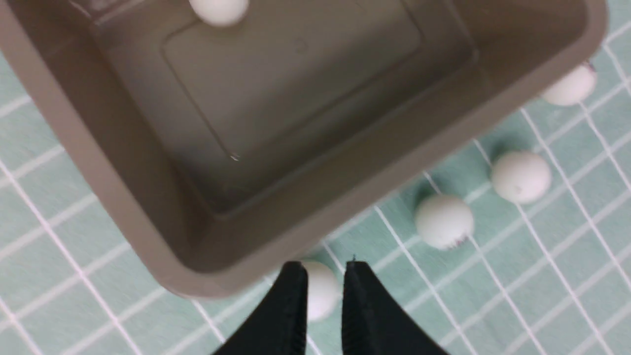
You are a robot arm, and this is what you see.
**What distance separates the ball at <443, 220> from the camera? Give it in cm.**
Roughly 30.4 centimetres

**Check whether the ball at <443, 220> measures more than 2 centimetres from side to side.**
Yes

